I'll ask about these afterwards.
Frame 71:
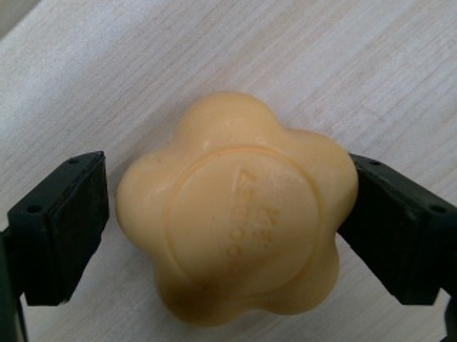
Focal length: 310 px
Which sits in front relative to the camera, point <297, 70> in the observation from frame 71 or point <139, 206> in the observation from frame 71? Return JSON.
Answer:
{"estimate": "point <139, 206> in the observation from frame 71"}
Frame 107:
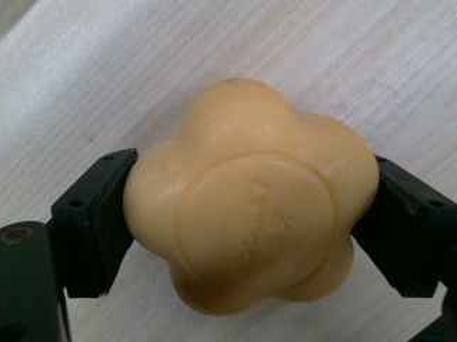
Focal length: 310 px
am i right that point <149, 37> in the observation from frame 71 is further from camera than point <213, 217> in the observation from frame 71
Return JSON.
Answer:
{"estimate": true}
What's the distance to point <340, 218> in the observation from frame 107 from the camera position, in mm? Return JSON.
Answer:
{"estimate_mm": 75}
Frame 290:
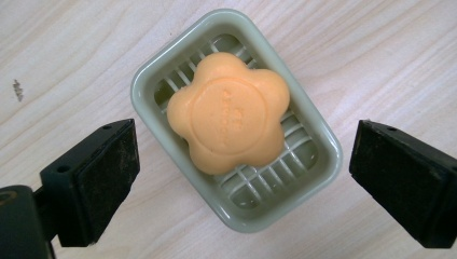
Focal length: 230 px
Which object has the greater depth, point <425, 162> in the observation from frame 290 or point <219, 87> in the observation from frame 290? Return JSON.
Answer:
{"estimate": "point <219, 87> in the observation from frame 290"}
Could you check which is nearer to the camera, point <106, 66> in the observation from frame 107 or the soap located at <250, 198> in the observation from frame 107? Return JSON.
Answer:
{"estimate": "soap located at <250, 198> in the observation from frame 107"}
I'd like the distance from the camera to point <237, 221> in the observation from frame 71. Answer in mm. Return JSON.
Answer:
{"estimate_mm": 69}
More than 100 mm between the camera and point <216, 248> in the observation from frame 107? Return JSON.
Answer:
{"estimate": false}
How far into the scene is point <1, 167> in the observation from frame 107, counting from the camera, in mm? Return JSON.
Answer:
{"estimate_mm": 110}
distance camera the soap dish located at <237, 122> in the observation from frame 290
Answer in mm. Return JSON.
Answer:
{"estimate_mm": 114}
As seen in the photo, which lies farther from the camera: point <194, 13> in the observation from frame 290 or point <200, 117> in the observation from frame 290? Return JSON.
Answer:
{"estimate": "point <194, 13> in the observation from frame 290"}
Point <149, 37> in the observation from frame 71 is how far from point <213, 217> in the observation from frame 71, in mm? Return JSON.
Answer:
{"estimate_mm": 69}
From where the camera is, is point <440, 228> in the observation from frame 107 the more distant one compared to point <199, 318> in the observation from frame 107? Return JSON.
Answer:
{"estimate": false}
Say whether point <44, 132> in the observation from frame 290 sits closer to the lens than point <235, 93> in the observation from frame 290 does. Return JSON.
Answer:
{"estimate": false}
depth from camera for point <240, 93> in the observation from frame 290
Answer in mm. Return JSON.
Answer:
{"estimate_mm": 112}
